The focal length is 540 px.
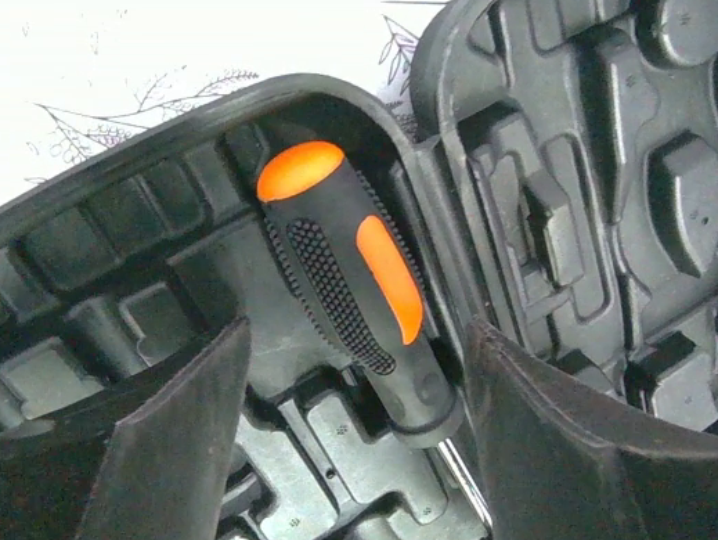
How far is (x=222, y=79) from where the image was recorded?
0.141 meters

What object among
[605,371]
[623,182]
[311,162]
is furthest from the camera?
[605,371]

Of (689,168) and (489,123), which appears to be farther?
(689,168)

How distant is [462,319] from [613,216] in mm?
80

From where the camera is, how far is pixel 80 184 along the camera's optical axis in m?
0.116

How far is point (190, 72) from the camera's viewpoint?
13.8cm

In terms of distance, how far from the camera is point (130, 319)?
136 millimetres

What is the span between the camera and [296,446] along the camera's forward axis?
166 mm

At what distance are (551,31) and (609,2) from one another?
2.2 centimetres

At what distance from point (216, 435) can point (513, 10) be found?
0.469 ft

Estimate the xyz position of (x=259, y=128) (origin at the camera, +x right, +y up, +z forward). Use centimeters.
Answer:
(-2.5, 3.5, 13.2)

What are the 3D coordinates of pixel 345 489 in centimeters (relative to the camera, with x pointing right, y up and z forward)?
(-0.5, -7.5, 18.6)

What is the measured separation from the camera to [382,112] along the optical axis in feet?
0.420

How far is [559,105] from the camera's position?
173 mm

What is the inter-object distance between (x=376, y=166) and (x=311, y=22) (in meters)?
0.044

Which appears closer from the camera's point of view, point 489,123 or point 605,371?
point 489,123

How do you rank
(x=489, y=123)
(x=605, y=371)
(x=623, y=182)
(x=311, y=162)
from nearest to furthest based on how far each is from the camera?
1. (x=311, y=162)
2. (x=489, y=123)
3. (x=623, y=182)
4. (x=605, y=371)

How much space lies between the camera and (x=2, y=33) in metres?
0.122

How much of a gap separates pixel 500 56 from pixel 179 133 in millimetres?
101

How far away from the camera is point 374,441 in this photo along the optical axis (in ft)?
0.572

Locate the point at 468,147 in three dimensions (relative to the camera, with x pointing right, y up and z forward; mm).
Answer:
(32, 35, 154)

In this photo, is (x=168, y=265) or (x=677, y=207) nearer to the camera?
(x=168, y=265)

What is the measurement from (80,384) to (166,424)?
5.7 centimetres
